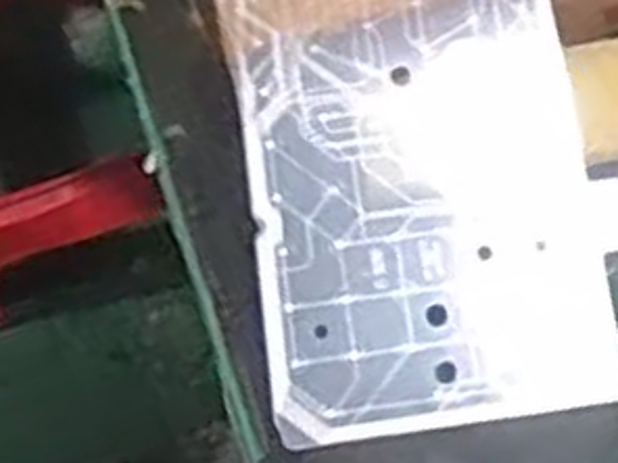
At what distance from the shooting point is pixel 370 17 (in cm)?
49.5

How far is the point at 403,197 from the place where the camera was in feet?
1.549

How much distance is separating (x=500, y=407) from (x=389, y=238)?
0.066m

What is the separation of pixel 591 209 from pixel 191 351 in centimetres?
93.6

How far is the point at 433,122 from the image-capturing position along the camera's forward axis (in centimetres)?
48.2

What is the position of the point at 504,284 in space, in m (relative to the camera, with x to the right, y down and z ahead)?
(0.063, 0.017, 0.462)

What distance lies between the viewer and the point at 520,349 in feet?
1.487

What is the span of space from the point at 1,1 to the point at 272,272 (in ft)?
2.476

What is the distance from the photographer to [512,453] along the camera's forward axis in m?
0.439

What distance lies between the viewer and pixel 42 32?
3.876 ft

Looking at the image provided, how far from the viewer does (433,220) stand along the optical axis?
0.471 m

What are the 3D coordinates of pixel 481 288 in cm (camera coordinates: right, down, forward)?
(5.6, 1.9, 46.2)

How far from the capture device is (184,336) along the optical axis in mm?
1376

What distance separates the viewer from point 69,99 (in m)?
1.223

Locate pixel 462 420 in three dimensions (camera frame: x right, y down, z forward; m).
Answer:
(0.048, 0.059, 0.449)
